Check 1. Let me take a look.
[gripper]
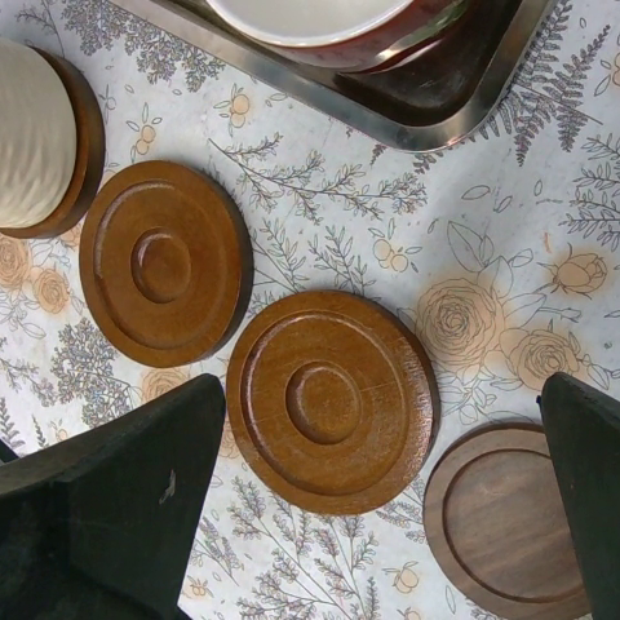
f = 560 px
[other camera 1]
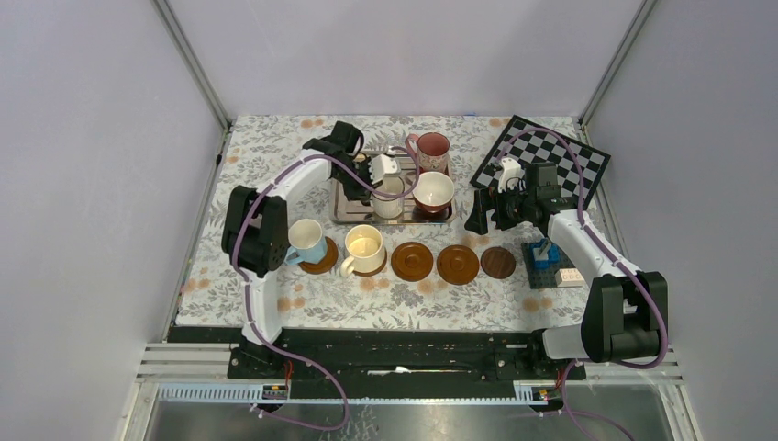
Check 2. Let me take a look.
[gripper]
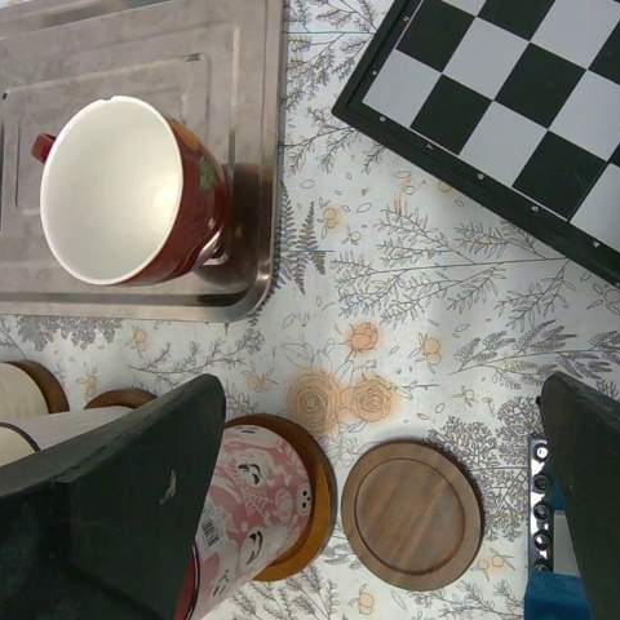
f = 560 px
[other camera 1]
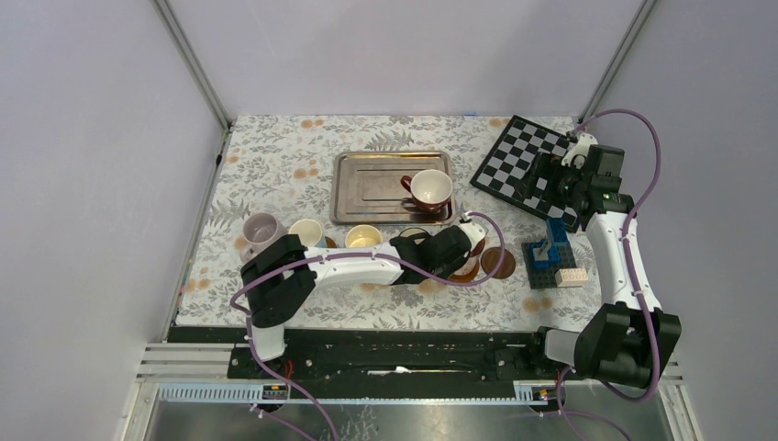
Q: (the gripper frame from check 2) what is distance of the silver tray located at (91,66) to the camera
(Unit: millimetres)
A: Approximately 444mm
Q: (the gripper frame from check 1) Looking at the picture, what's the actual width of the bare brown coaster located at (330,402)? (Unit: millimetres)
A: Approximately 110mm
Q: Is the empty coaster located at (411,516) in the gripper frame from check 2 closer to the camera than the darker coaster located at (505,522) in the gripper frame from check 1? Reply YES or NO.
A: NO
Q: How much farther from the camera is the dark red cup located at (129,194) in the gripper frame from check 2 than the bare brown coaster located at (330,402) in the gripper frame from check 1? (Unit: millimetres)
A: 114mm
